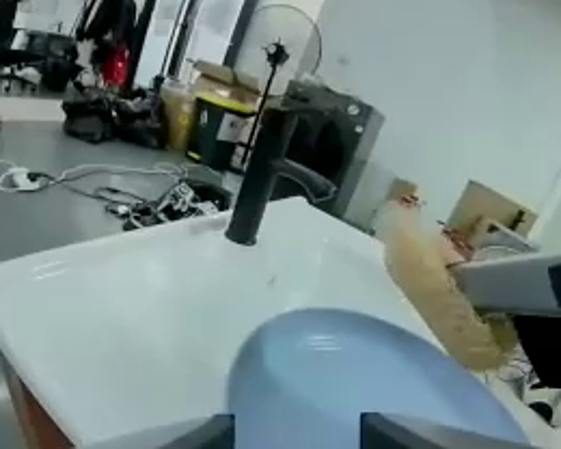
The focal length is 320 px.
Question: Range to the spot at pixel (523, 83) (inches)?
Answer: 79.5

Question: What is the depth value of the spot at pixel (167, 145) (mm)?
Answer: 2722

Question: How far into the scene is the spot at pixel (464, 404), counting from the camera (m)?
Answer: 0.239

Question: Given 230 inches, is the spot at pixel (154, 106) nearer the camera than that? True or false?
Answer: true

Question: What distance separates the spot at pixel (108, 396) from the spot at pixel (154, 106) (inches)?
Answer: 110.9

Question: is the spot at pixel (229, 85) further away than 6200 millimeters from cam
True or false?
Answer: false

